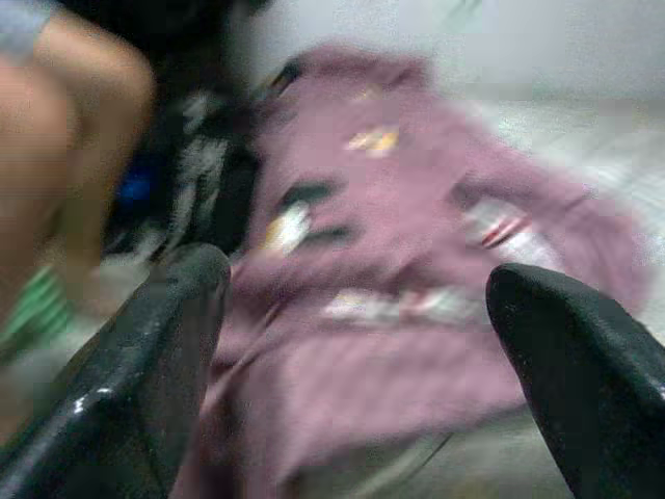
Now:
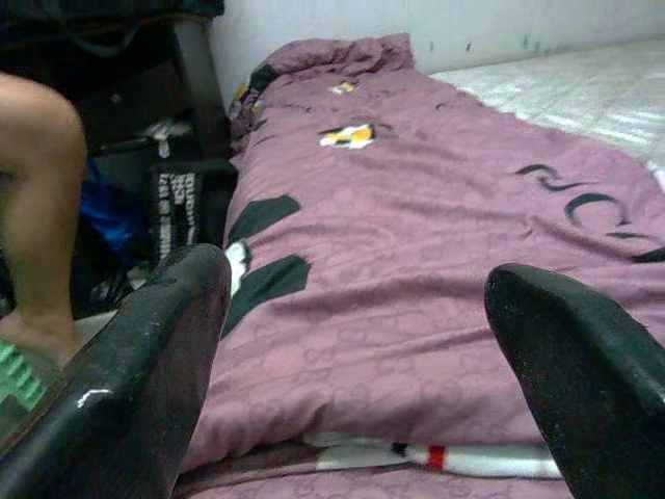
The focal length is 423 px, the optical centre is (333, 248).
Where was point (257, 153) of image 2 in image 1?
[291, 140]
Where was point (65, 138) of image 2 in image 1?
[133, 97]
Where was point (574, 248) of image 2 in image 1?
hidden
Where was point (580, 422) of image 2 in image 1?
on the gripper
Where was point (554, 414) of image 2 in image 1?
on the gripper
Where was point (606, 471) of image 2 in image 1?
on the gripper
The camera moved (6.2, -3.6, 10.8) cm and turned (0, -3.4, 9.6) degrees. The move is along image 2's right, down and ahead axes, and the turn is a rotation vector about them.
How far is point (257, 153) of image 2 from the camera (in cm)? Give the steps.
In image 1: (291, 140)
Lens distortion: small
Corrected for the turn = (291, 140) rotated by (0, 3.4, -9.6) degrees = (299, 147)
Parallax in x = 299 - 257 = 42 px
Pixels from centre = 299 - 333 = -34 px
Depth = (focal length * move right - pixels from centre * move ahead) / parallax = (423 * 6.2 - (-34) * 10.8) / 42 = (2622.6 - (-367.2)) / 42 = 2989.8 / 42 = 71.2 cm
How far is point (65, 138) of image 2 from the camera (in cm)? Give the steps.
In image 1: (133, 97)
Lens distortion: small
Corrected for the turn = (133, 97) rotated by (0, 3.4, -9.6) degrees = (141, 134)
Parallax in x = 141 - 65 = 76 px
Pixels from centre = 141 - 333 = -192 px
Depth = (focal length * move right - pixels from centre * move ahead) / parallax = (423 * 6.2 - (-192) * 10.8) / 76 = (2622.6 - (-2073.6)) / 76 = 4696.2 / 76 = 61.8 cm
